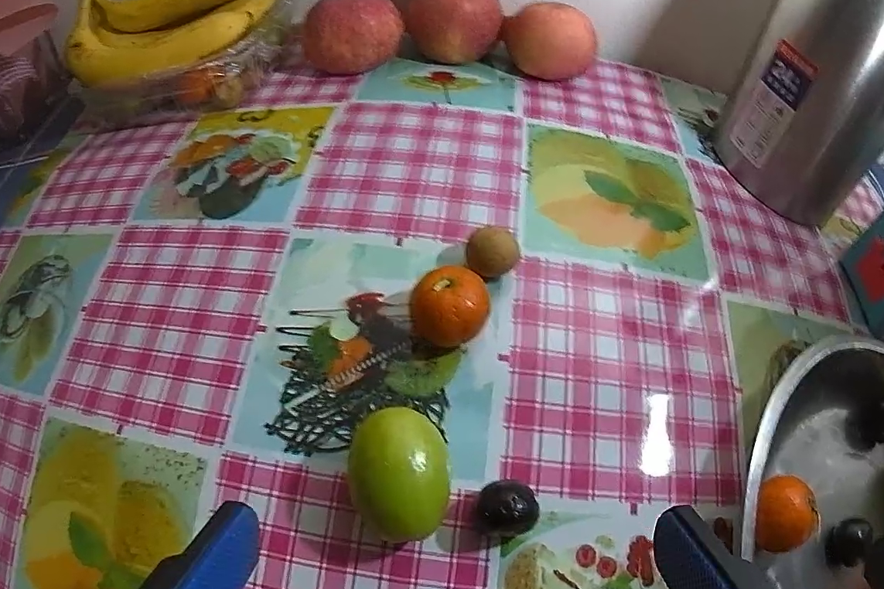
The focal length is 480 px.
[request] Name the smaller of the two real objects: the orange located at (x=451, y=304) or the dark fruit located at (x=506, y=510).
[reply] the dark fruit
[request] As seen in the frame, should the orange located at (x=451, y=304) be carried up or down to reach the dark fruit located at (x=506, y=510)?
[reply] down
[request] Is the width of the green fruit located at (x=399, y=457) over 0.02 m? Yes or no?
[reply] yes
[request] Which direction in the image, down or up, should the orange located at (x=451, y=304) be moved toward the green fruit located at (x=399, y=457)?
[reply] down
